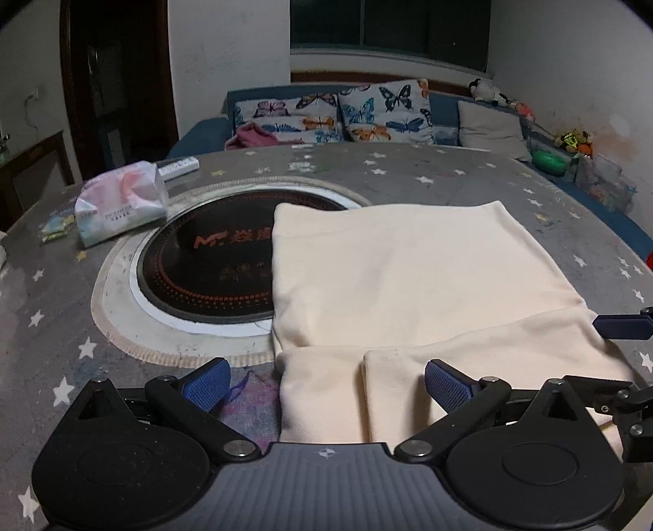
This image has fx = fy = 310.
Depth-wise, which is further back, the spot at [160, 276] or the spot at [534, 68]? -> spot at [534, 68]
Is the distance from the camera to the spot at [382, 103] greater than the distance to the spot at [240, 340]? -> Yes
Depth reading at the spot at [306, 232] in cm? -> 28.7
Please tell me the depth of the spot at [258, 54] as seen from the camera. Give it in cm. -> 145.5
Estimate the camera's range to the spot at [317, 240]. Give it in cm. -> 27.8
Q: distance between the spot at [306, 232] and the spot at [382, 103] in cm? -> 173.8
